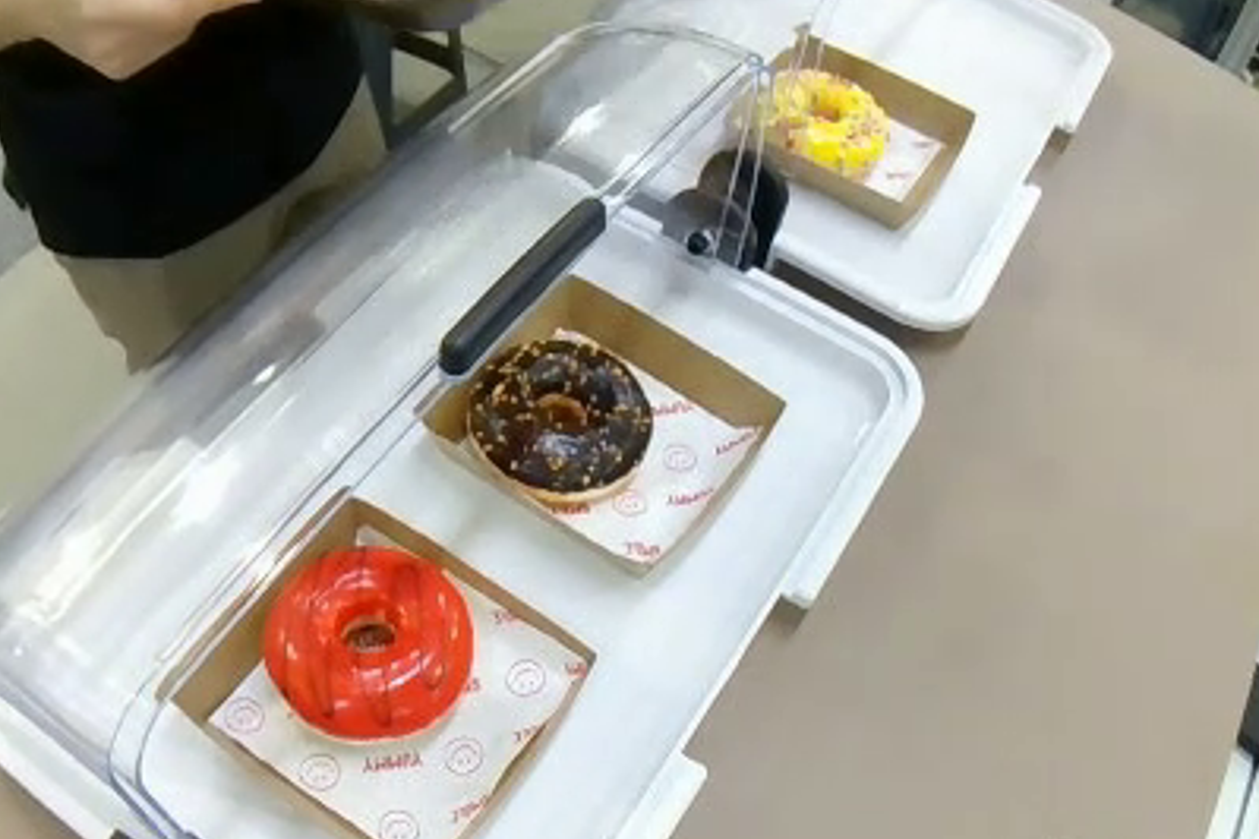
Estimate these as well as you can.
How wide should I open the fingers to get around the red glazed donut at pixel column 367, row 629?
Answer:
To fit around the red glazed donut at pixel column 367, row 629, the fingers should spread 91 mm.
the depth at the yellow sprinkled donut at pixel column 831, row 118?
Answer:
From where the picture was taken, the yellow sprinkled donut at pixel column 831, row 118 is about 719 mm away.
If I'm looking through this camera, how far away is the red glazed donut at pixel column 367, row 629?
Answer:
Relative to the camera, the red glazed donut at pixel column 367, row 629 sits at a depth of 496 mm.
